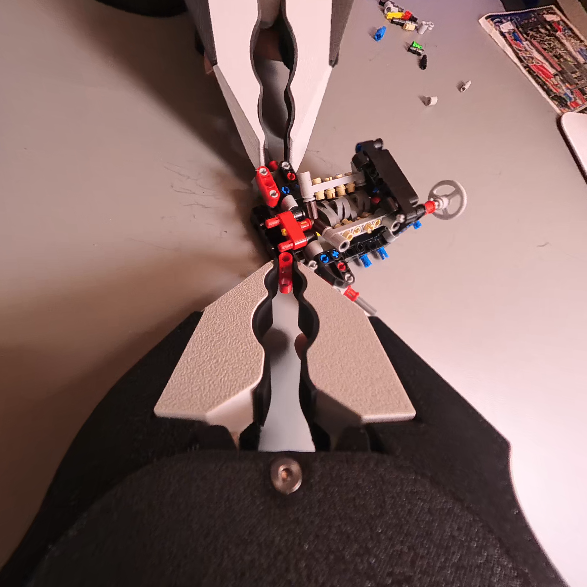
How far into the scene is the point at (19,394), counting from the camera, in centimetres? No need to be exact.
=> 12 centimetres.
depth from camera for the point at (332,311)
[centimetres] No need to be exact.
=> 10 centimetres.
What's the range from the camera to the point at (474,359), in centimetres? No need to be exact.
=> 19 centimetres.
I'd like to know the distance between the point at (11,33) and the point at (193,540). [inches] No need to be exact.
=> 12 inches.
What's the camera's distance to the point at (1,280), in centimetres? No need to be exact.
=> 13 centimetres.
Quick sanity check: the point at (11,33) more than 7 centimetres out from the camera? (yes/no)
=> Yes.
